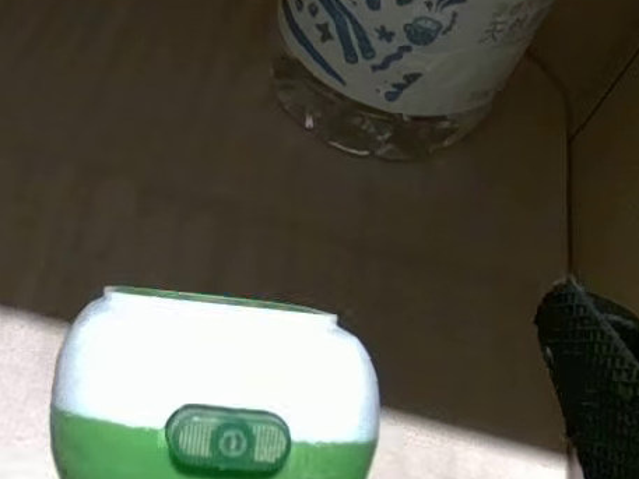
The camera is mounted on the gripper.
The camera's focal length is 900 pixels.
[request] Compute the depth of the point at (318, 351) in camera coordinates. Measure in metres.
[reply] 0.127 m.
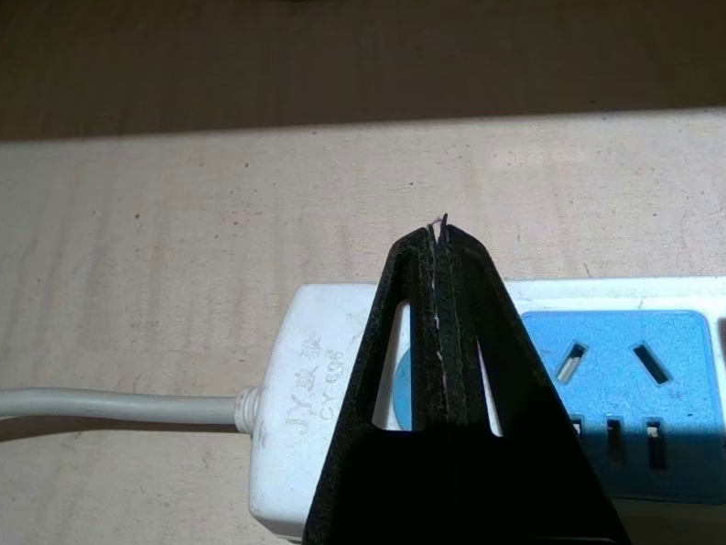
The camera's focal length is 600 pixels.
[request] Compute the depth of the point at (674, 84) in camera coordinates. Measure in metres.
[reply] 0.196 m.
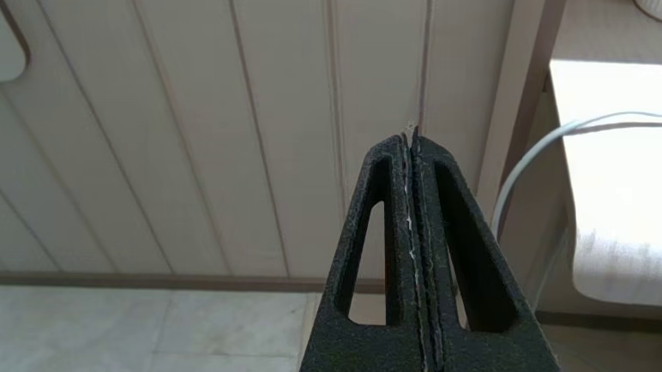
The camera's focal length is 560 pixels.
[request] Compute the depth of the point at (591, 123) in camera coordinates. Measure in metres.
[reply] 0.426 m.
